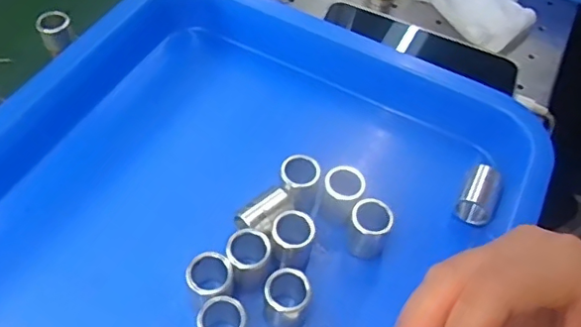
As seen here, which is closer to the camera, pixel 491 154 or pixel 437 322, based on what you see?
pixel 437 322

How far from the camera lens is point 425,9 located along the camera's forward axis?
486 mm

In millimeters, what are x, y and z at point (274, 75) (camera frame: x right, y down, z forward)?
(-12, -65, 409)

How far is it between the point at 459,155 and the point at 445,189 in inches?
1.21

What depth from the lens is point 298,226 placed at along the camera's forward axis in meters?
0.297

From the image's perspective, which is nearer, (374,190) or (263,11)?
(374,190)

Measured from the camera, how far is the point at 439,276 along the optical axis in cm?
20.6

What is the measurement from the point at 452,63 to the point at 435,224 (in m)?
0.167

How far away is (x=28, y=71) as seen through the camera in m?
0.411

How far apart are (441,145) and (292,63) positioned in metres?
0.121

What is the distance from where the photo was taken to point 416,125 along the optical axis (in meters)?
0.387

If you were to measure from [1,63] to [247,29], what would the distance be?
7.29 inches

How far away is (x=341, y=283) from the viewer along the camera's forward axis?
30.9 centimetres

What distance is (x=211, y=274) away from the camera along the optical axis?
0.990 ft

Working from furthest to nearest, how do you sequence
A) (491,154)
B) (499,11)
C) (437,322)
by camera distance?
1. (499,11)
2. (491,154)
3. (437,322)

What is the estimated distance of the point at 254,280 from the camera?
0.999 ft

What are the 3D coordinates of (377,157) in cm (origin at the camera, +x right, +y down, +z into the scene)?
(5.7, -0.4, 36.7)

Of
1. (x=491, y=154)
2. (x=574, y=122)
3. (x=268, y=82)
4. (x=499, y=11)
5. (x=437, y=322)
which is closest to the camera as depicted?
(x=437, y=322)

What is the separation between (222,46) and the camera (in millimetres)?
417

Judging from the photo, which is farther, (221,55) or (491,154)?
(221,55)

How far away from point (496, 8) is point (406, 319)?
13.99 inches

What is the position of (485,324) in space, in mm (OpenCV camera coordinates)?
(65, 54, 186)

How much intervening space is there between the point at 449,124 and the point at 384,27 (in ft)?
0.396
